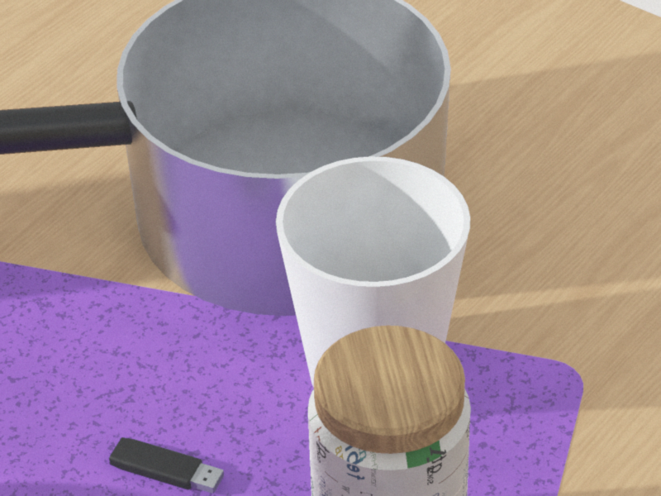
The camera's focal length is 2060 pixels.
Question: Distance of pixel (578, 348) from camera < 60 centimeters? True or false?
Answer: false

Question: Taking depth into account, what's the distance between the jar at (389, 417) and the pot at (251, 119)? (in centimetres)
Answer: about 36.5 centimeters

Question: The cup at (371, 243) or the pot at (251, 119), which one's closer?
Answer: the cup

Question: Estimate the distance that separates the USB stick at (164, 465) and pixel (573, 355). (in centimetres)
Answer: about 21.3 centimeters

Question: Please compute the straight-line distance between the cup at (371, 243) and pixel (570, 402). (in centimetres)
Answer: about 12.4 centimeters

